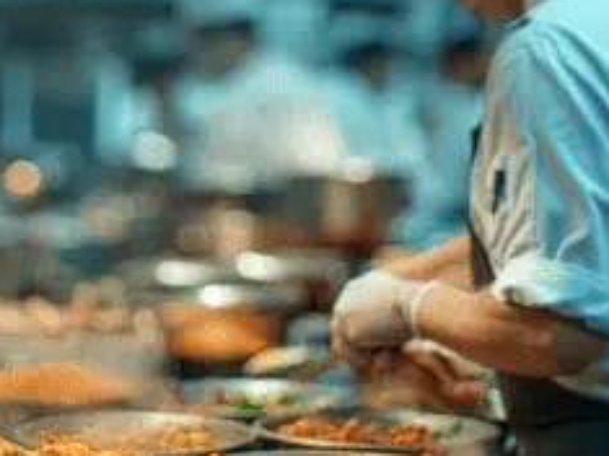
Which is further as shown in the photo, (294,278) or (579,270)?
(294,278)

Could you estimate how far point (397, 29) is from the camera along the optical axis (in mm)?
11701

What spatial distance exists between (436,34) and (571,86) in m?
9.18

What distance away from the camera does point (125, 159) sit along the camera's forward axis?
11622 mm

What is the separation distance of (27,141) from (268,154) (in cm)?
344

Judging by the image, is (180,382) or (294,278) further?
(294,278)

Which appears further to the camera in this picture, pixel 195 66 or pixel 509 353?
pixel 195 66

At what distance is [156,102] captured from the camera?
426 inches

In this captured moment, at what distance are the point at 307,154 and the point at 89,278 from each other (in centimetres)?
299

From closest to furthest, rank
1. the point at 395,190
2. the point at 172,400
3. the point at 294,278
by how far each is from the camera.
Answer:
the point at 172,400 < the point at 294,278 < the point at 395,190

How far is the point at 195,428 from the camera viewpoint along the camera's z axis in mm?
3369

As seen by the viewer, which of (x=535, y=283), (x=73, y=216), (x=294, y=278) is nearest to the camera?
(x=535, y=283)

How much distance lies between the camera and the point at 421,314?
3.07 metres

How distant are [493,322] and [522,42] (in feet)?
1.51

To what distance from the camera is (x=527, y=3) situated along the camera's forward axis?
10.6 ft

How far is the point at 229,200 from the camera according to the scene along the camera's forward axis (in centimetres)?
713

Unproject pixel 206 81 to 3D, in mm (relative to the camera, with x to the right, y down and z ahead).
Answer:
(-544, -809, 9983)

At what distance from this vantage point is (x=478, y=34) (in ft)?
32.9

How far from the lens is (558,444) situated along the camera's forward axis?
10.2 feet

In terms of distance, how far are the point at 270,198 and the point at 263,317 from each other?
2094 millimetres

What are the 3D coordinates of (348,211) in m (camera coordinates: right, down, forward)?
(0.15, -0.06, 6.35)

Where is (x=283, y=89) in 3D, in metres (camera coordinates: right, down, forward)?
(-0.11, -0.72, 9.36)

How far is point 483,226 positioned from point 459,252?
848 millimetres
